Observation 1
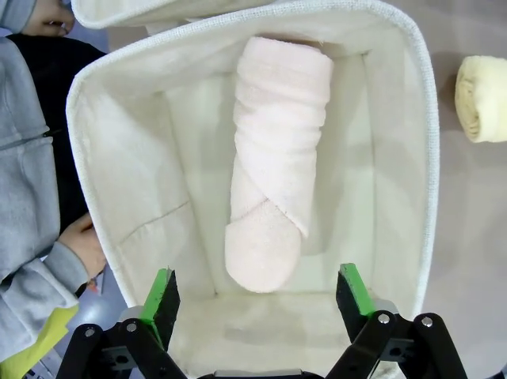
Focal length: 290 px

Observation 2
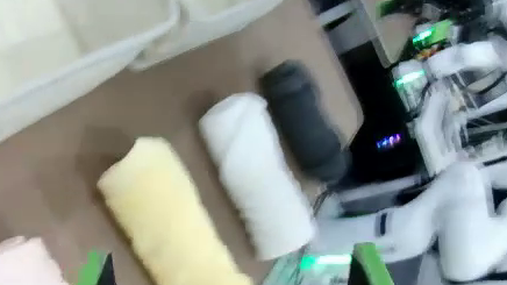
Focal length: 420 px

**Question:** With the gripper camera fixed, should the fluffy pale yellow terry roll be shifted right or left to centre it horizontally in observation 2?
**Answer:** Right

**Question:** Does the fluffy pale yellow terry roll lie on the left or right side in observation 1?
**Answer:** Right

